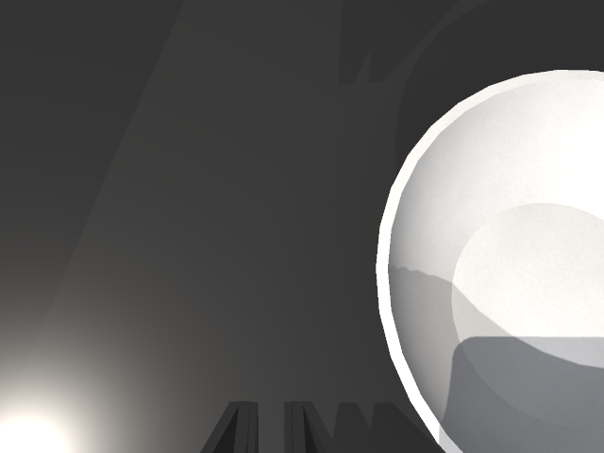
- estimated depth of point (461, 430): 166 mm
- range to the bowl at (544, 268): 201 mm
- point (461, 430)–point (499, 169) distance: 80 mm
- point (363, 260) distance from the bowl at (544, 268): 55 mm
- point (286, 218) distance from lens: 201 mm
